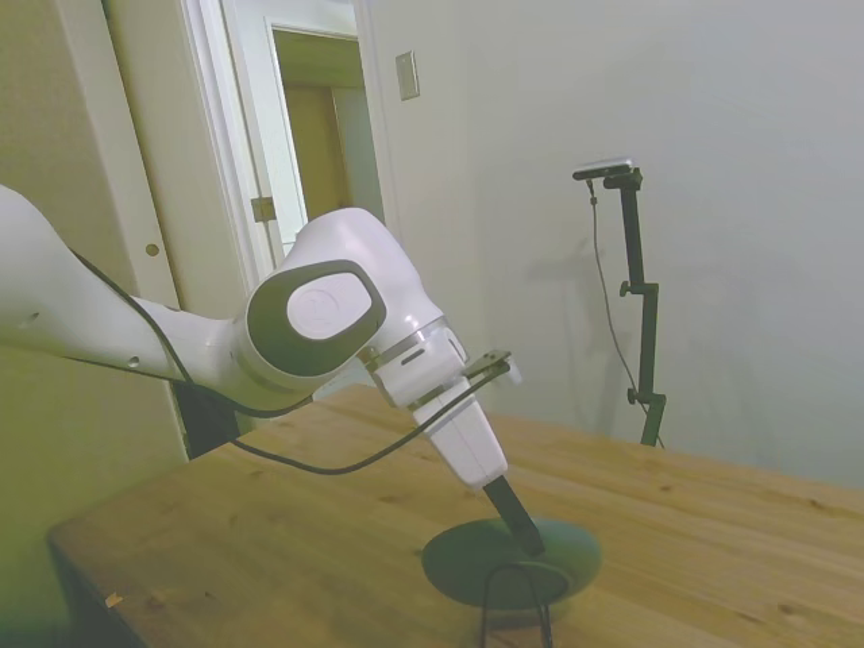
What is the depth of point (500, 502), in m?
0.45
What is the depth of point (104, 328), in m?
0.42
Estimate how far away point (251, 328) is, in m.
0.39
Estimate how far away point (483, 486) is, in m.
0.45
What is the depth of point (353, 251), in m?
0.45
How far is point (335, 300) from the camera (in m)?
0.41
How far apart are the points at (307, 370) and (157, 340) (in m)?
0.15
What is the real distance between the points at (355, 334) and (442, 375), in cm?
7.3
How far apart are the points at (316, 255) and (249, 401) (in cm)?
14.5
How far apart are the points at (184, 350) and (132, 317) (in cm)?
4.7
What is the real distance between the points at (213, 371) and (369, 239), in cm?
18.0
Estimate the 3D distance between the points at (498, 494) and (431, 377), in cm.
12.7
